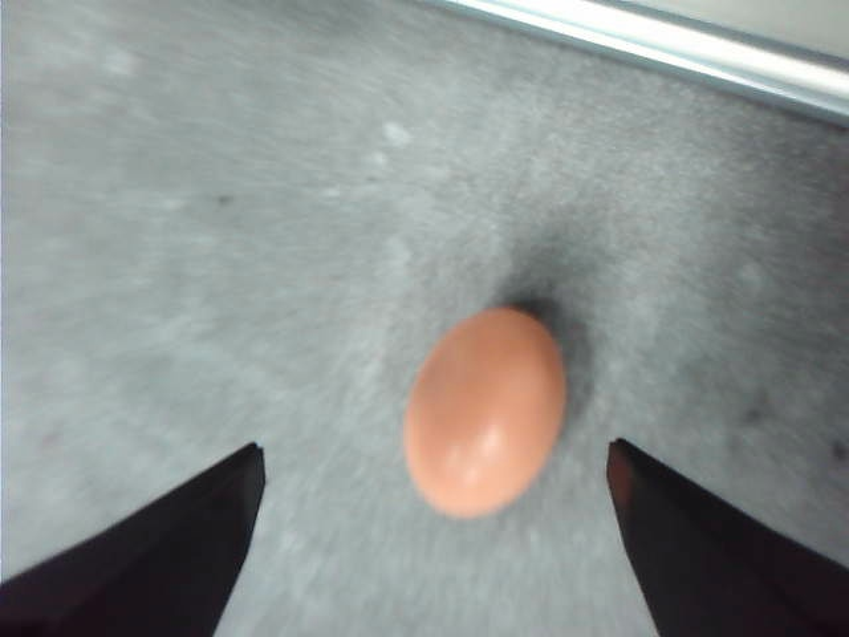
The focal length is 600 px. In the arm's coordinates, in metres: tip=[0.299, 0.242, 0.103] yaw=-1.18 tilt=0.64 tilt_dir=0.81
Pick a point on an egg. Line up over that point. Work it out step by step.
Egg: at (487, 413)
Where the gripper would land: (477, 456)
Error right in the picture ≈ 0.004 m
Error up in the picture ≈ 0.011 m
Picture right, in the arm's axes = (cos(yaw), sin(yaw)) = (cos(-1.18), sin(-1.18)) = (0.381, -0.925)
Picture up, in the arm's axes = (-sin(yaw), cos(yaw)) = (0.925, 0.381)
Move = error right × picture right + error up × picture up = 0.004 × (0.381, -0.925) + 0.011 × (0.925, 0.381) = (0.012, 0.000) m
Goal = tip + move = (0.299, 0.242) + (0.012, 0.000) = (0.311, 0.242) m
Length of the move = √(0.012² + 0.000²) = 0.012 m
Lined up to begin with (within 0.02 m)? 0.012 < 0.02, so yes
